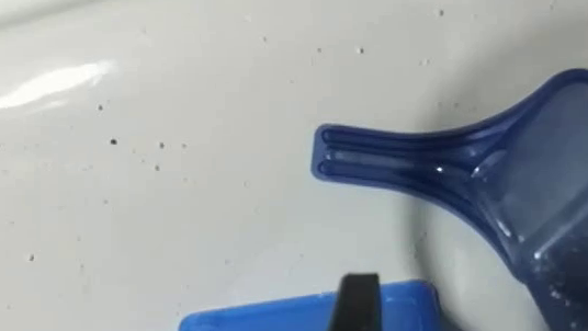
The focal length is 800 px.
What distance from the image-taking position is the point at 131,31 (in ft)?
0.75

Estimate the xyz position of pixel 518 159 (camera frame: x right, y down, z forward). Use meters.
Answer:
(0.058, -0.002, 0.202)

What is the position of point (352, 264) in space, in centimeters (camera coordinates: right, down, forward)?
(1.8, 2.9, 23.9)

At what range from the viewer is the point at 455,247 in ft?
0.77

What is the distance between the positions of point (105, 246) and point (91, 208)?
0.039 feet

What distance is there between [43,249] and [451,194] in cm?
11.9

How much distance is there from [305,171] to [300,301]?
1.59 inches

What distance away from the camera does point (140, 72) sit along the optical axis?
232 millimetres

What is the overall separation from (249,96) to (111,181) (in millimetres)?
47

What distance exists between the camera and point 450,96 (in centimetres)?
22.2

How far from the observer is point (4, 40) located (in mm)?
236

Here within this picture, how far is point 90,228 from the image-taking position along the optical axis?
0.809ft

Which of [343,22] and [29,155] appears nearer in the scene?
[343,22]

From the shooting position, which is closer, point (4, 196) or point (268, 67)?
point (268, 67)

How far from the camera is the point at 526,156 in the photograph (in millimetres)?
199

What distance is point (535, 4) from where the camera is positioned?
212 mm

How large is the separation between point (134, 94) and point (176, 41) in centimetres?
1.9

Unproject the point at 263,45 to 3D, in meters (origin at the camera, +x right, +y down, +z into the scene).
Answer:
(-0.007, -0.033, 0.226)

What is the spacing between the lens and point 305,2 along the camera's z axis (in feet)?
0.73

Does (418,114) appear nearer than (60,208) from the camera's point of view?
Yes

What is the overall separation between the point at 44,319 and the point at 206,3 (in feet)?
0.35
